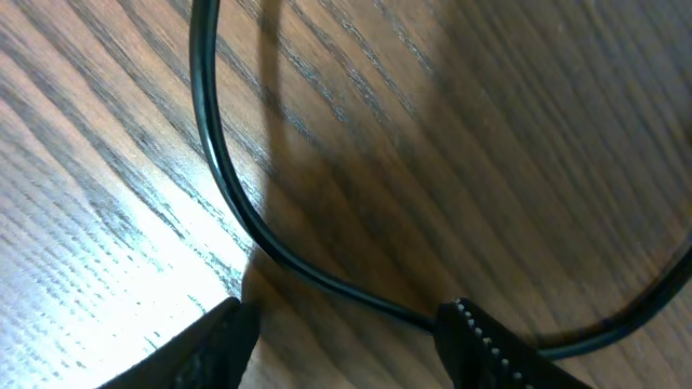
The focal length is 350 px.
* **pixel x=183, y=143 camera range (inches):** 3.5
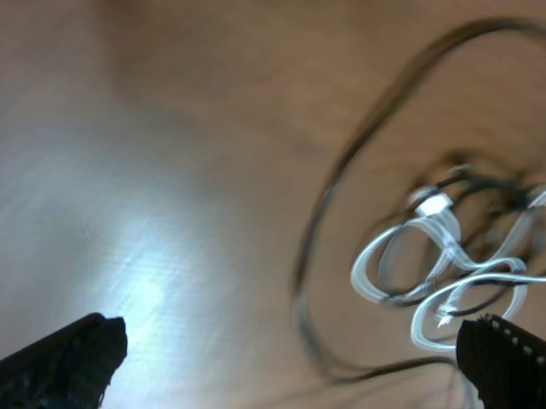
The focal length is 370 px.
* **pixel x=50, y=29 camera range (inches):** 6.3
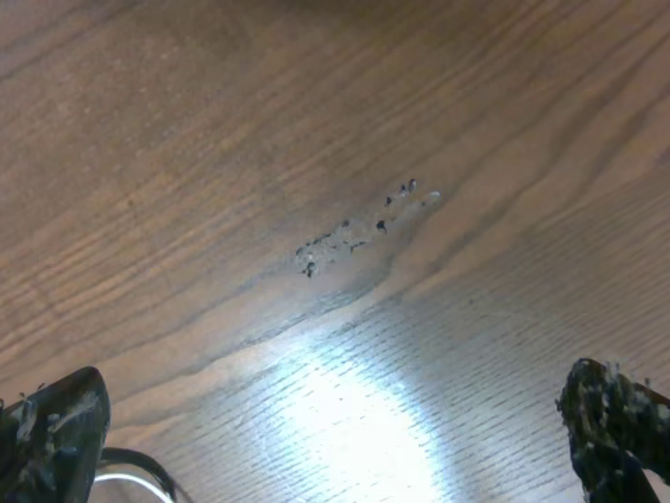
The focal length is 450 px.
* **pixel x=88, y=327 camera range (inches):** 9.5
